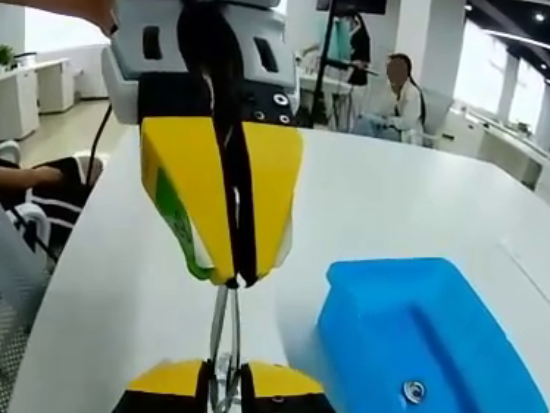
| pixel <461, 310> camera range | 0.204 m |
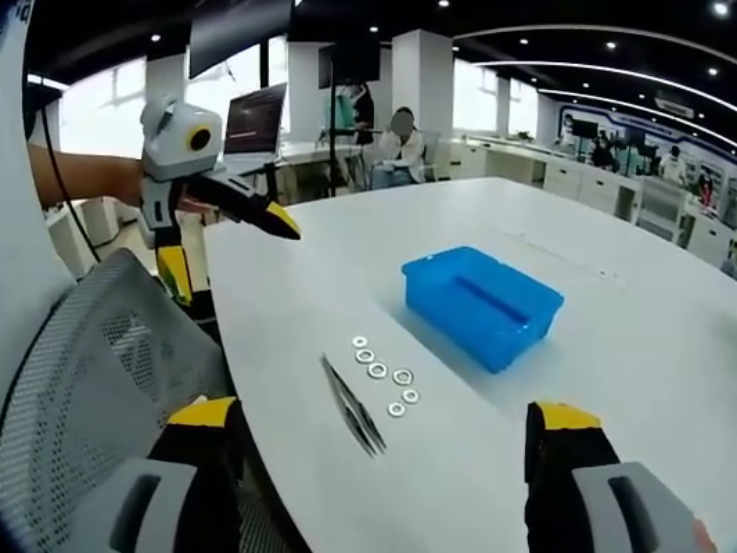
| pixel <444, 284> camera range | 0.391 m |
